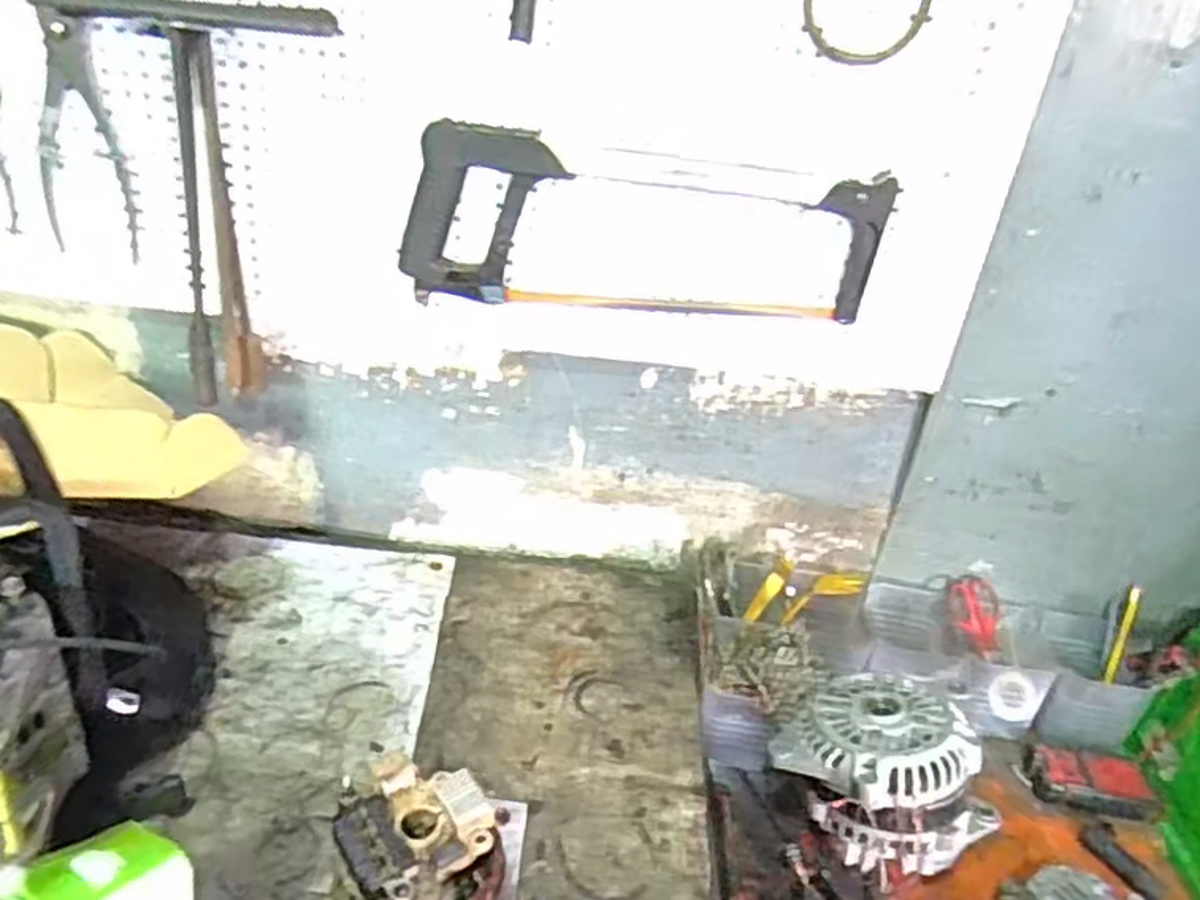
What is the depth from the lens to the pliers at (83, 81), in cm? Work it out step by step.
Opposite edges: (38, 8), (136, 263)
Real size parallel to the image plane ≈ 22.0 cm
Size in the image = sqrt((136 - 38)^2 + (263 - 8)^2) = 273 px
Focal length ≈ 920 px
Depth = focal length * real size / size in the image = 920 * 22.0 / 273 = 74.1 cm
